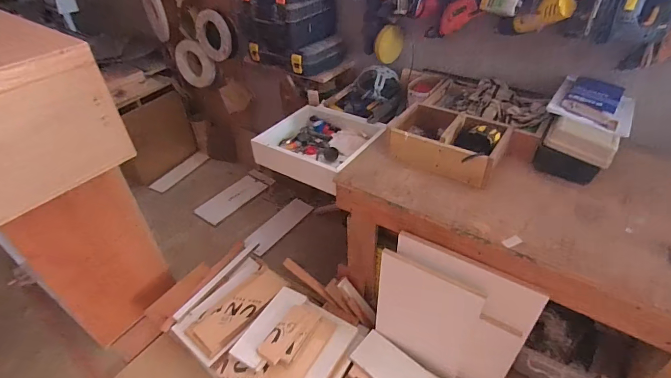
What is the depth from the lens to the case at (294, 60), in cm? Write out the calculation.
Edge pixels: (251, 60), (346, 52)
True size parallel to the image plane ≈ 43.7 cm
Size in the image = sqrt((346 - 251)^2 + (60 - 52)^2) = 95 px
Focal length ≈ 360 px
Distance = focal length * true size / size in the image = 360 * 43.7 / 95 = 165.6 cm
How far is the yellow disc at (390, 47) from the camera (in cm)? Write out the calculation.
Edge pixels: (389, 24), (389, 64)
True size parallel to the image plane ≈ 16.2 cm
Size in the image = 64 - 24 = 40 px
Distance = focal length * true size / size in the image = 360 * 16.2 / 40 = 145.8 cm
